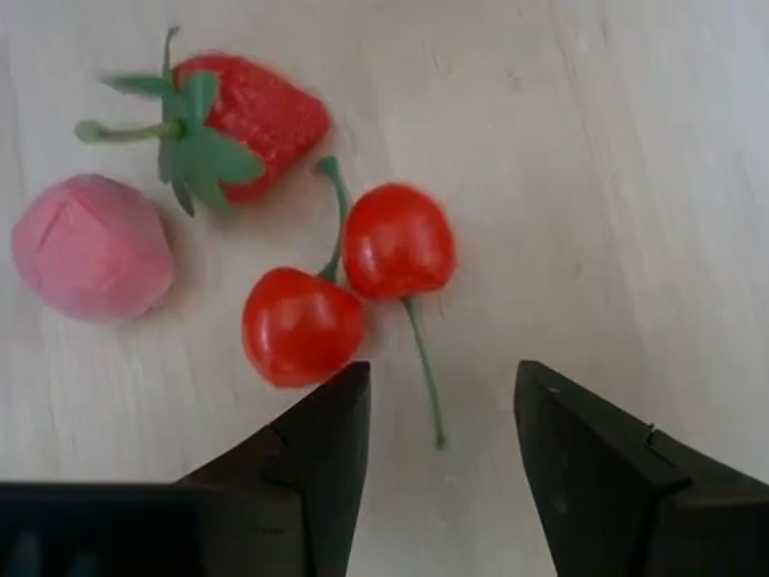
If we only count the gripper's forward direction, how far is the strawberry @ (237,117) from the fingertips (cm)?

The strawberry @ (237,117): 1.1 cm.

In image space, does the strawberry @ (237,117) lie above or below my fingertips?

In the frame, the strawberry @ (237,117) is above the fingertips.

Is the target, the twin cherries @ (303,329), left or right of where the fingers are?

Easy: left.

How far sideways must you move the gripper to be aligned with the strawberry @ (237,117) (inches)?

That's 1.7 in left.

